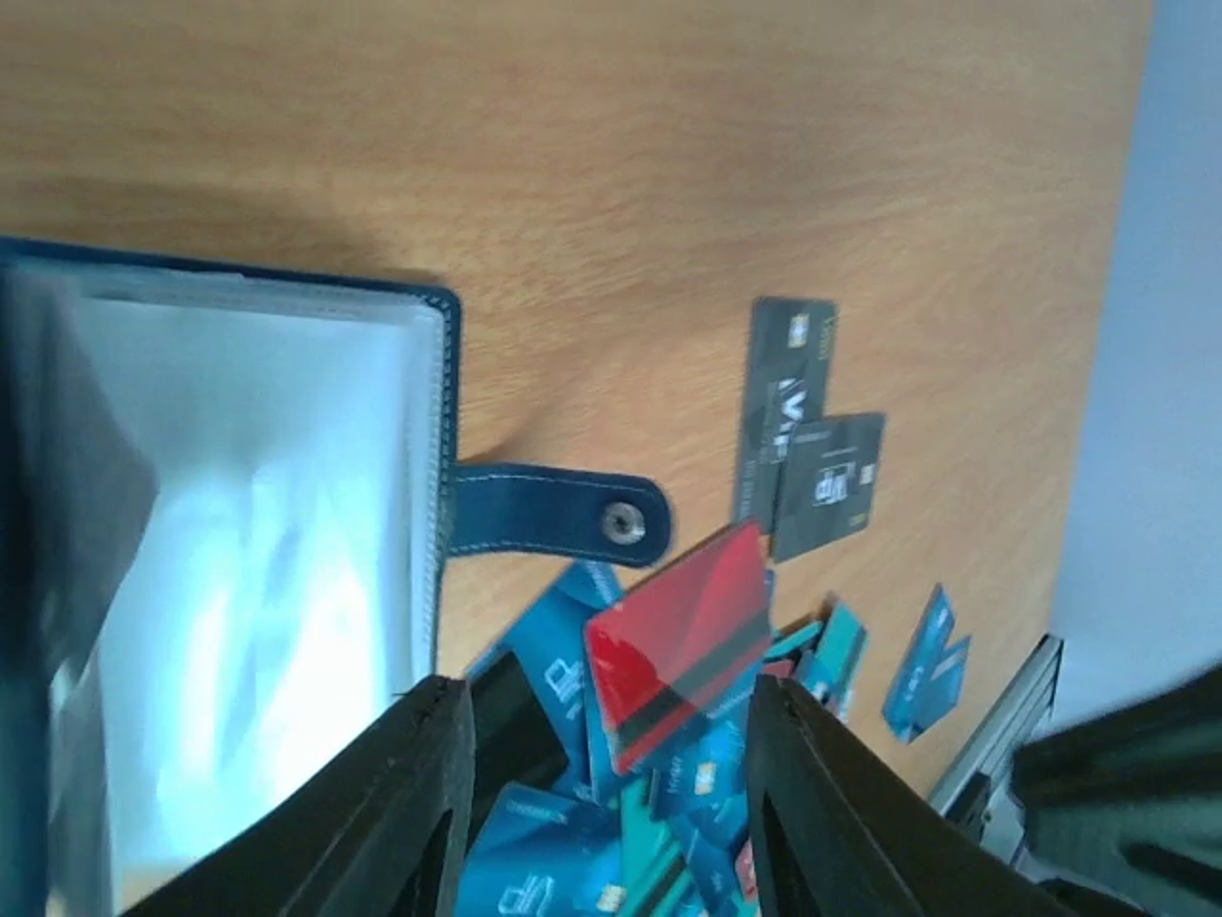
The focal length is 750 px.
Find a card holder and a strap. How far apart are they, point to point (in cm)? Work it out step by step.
Card holder: pixel (239, 497), depth ≈ 12.8 cm
Strap: pixel (516, 507), depth ≈ 17.7 cm
Gap in the image plane ≈ 4.2 cm
Depth gap = 17.7 - 12.8 = 4.9 cm
Distance = √(gap in the image plane² + depth gap²) = √(4.2² + 4.9²) = 6.5 cm
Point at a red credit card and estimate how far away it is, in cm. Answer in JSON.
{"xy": [669, 648], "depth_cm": 23.9}
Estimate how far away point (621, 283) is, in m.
0.199
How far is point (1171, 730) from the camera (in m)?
0.144
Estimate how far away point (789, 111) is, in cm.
23.7
